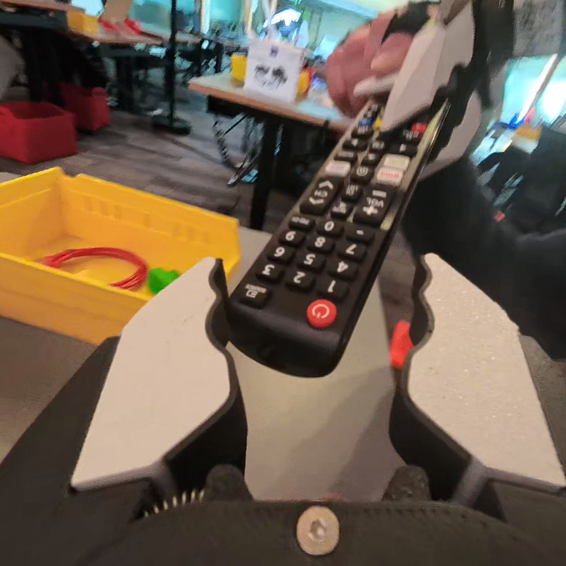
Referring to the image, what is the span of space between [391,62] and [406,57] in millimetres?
21

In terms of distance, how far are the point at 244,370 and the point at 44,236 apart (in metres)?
0.371

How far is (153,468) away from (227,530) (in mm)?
19

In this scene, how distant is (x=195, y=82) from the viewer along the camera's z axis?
1591 millimetres

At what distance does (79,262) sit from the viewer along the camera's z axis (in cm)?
55.2

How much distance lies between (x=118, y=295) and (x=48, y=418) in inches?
12.34

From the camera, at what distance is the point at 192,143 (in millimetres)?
3494

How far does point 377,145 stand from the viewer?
162mm

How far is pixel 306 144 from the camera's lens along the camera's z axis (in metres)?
2.916

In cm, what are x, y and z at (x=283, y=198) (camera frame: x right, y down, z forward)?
(2.5, -67.5, 282.6)

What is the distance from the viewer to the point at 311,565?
0.045 meters

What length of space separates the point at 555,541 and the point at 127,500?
0.213 feet

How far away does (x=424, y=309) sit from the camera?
0.093 metres

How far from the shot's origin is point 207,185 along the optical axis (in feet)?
8.952

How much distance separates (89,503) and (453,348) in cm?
7.6

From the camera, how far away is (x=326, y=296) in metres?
0.117

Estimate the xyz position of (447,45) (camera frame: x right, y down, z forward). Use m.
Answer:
(0.087, -0.124, 0.176)

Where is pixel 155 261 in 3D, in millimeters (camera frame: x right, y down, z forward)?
(-195, -35, 586)
